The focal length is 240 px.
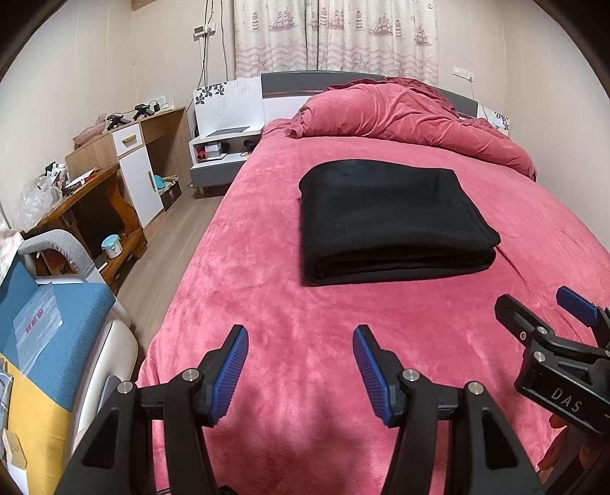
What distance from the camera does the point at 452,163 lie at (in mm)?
771

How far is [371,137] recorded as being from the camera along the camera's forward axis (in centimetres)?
98.8

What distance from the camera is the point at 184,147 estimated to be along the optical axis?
1787 mm

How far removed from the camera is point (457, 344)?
0.702 feet

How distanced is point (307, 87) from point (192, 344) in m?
1.860

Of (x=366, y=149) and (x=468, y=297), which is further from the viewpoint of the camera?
(x=366, y=149)

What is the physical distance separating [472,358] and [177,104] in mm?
2437

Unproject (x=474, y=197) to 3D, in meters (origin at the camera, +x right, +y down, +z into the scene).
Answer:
(0.509, -0.197, 0.522)

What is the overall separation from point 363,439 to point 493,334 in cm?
21.2

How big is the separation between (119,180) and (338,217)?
4.493ft

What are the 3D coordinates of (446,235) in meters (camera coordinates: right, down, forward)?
(0.190, -0.037, 0.260)

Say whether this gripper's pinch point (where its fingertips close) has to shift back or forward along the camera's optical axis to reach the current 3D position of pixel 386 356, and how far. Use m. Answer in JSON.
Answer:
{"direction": "back", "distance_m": 0.046}

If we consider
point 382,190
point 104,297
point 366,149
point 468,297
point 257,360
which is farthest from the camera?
point 366,149

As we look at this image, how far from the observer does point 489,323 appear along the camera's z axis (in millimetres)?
227

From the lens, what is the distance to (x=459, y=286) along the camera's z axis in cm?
28.0

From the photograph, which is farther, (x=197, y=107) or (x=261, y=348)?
(x=197, y=107)

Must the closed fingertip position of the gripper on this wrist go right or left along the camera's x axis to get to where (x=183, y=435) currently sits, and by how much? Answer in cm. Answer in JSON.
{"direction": "left", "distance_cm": 3.2}

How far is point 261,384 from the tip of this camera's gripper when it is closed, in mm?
111

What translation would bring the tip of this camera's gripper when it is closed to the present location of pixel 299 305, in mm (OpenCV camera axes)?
(-1, 14, 142)

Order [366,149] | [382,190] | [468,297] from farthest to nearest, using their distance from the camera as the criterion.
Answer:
[366,149] → [382,190] → [468,297]

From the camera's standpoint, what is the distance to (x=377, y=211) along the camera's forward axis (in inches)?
11.69

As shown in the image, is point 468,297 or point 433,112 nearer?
point 468,297

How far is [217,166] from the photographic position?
1.511m

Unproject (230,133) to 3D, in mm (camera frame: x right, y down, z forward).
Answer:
(-515, -968, 1478)

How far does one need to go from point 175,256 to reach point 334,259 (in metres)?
1.168

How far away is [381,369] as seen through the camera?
0.077 metres

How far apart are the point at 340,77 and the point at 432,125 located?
35.60 inches
